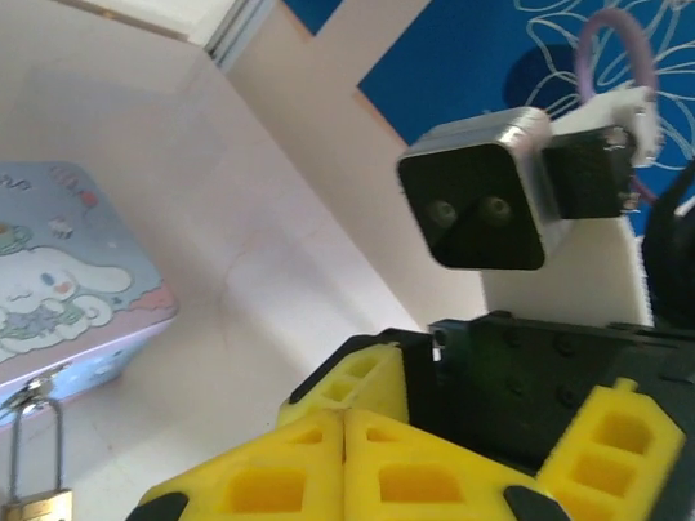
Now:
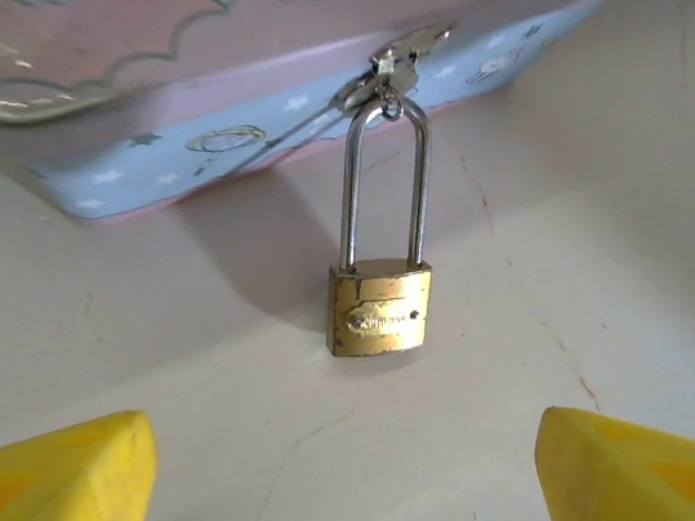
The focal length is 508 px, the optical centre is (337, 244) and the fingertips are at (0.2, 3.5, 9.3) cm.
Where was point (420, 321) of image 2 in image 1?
out of view
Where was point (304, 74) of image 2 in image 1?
out of view
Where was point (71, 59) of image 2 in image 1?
out of view
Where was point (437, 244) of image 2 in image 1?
[78, 478]
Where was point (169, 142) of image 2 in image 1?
out of view
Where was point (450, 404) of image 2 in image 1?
out of view
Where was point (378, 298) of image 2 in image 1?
[35, 515]
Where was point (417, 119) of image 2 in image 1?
[56, 406]
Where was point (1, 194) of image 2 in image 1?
out of view
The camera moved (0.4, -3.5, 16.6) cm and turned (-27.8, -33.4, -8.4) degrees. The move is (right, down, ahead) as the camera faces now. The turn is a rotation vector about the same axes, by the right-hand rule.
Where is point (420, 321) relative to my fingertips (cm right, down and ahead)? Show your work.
Match in image 1: out of view, so can't triangulate
Depth ~ 15.1 cm
Right of the camera = (x - centre x) * depth / focal length = (420 - 337) * 15.1 / 508 = 2.5 cm
Down from the camera = (y - centre y) * depth / focal length = (321 - 244) * 15.1 / 508 = 2.3 cm
From the fingertips = (right, down, depth) - fingertips = (2.5, 2.3, 15.1) - (0.2, 3.5, 9.3) = (2.3, -1.2, 5.8) cm
Would the fingertips close on that exact spot? no
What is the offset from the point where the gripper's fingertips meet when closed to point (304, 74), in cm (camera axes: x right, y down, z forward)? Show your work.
Match in image 1: out of view, so can't triangulate
Depth ~ 10.1 cm
Right of the camera = (x - centre x) * depth / focal length = (304 - 337) * 10.1 / 508 = -0.7 cm
Down from the camera = (y - centre y) * depth / focal length = (74 - 244) * 10.1 / 508 = -3.4 cm
From the fingertips = (right, down, depth) - fingertips = (-0.7, -3.4, 10.1) - (0.2, 3.5, 9.3) = (-0.9, -6.9, 0.8) cm
Would the fingertips close on that exact spot? no
